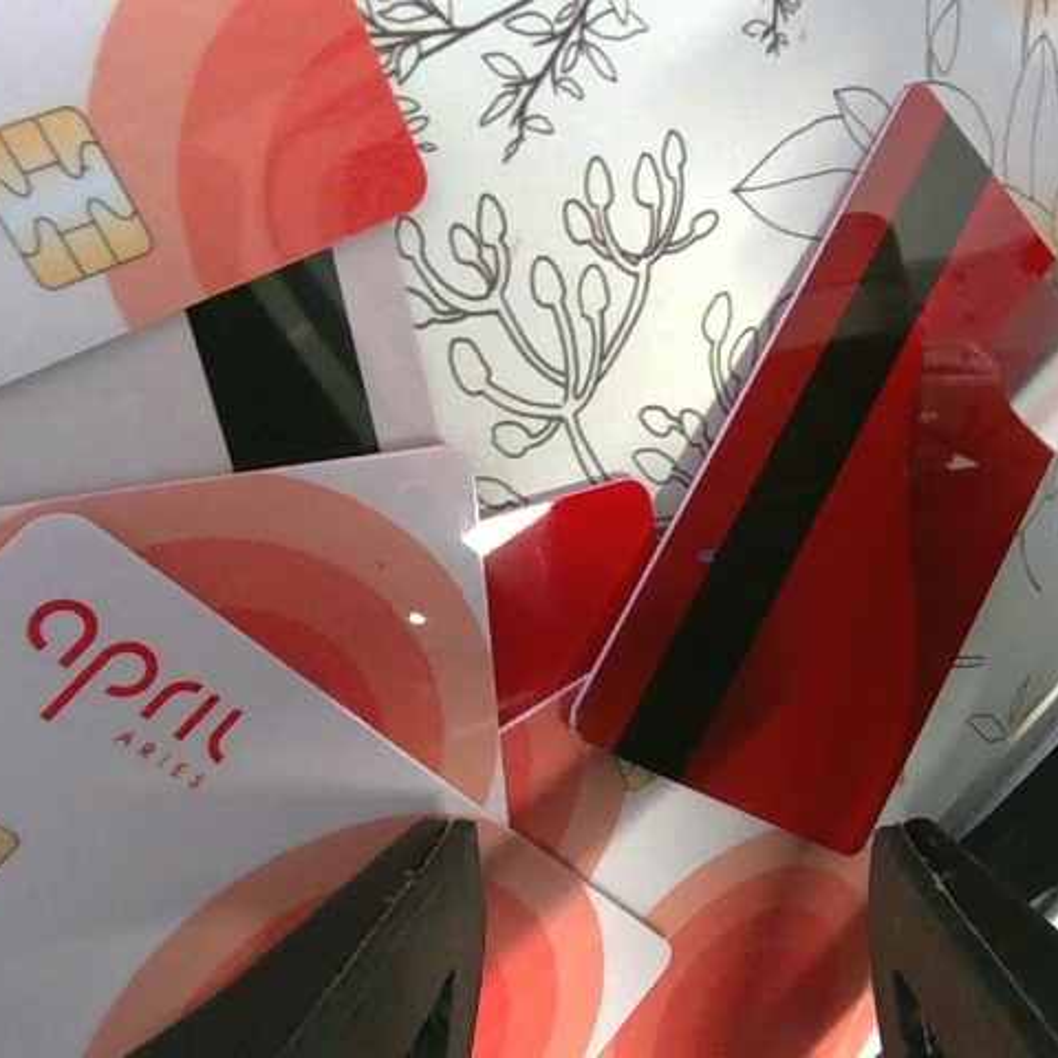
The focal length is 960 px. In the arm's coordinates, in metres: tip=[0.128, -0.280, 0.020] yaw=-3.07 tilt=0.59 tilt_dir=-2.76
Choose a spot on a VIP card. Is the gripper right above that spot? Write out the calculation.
VIP card: at (16, 170)
Spot straight below the gripper: (604, 801)
Error right in the picture ≈ -0.045 m
Error up in the picture ≈ 0.066 m
Picture right, in the arm's axes = (cos(yaw), sin(yaw)) = (cos(-3.07), sin(-3.07)) = (-0.997, -0.072)
Picture up, in the arm's axes = (-sin(yaw), cos(yaw)) = (0.072, -0.997)
Move = error right × picture right + error up × picture up = -0.045 × (-0.997, -0.072) + 0.066 × (0.072, -0.997) = (0.050, -0.063) m
New position = tip + move = (0.128, -0.280) + (0.050, -0.063) = (0.178, -0.343) m
Distance to move = √(0.050² + (-0.063)²) = 0.080 m
Lined up (within 0.02 m)? 0.080 ≥ 0.02, so no
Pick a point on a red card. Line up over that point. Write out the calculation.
Red card: at (763, 688)
Spot straight below the gripper: (604, 801)
Error right in the picture ≈ 0.023 m
Error up in the picture ≈ 0.008 m
Picture right, in the arm's axes = (cos(yaw), sin(yaw)) = (cos(-3.07), sin(-3.07)) = (-0.997, -0.072)
Picture up, in the arm's axes = (-sin(yaw), cos(yaw)) = (0.072, -0.997)
Move = error right × picture right + error up × picture up = 0.023 × (-0.997, -0.072) + 0.008 × (0.072, -0.997) = (-0.022, -0.010) m
New position = tip + move = (0.128, -0.280) + (-0.022, -0.010) = (0.106, -0.290) m
Distance to move = √((-0.022)² + (-0.010)²) = 0.024 m
Lined up before moving (within 0.02 m)? 0.024 ≥ 0.02, so no
